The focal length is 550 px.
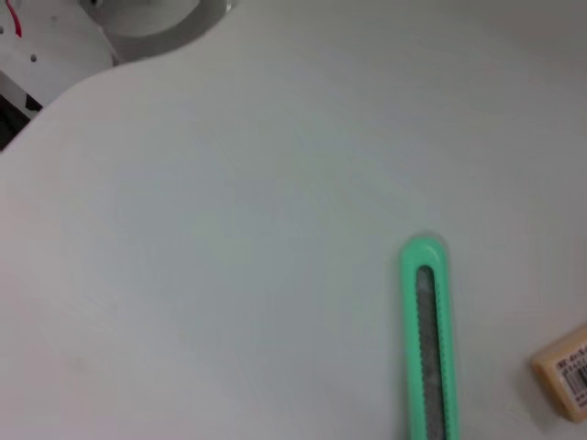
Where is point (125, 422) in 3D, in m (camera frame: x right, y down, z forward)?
(-0.057, 0.066, 0.183)

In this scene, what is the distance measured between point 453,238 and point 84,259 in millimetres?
126

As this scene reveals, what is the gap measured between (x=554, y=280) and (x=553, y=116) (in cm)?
5.8

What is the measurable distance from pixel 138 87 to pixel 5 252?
72 millimetres

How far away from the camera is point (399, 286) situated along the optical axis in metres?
0.190

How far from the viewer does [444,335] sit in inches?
7.20

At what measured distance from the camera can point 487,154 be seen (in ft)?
0.646

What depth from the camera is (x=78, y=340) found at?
0.186 m

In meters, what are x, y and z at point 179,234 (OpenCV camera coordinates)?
(-0.041, 0.004, 0.191)

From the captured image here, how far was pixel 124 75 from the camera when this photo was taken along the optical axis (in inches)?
7.75

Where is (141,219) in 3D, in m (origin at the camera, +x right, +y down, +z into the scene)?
(-0.054, -0.001, 0.191)

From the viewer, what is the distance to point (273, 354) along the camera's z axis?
0.613ft

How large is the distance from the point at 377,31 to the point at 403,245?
7.8cm

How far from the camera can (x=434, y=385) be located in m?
0.181

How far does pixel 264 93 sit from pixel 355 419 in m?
0.116

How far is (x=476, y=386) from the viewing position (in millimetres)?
188

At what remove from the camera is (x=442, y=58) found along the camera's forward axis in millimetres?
201

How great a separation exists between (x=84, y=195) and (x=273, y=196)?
0.065 meters
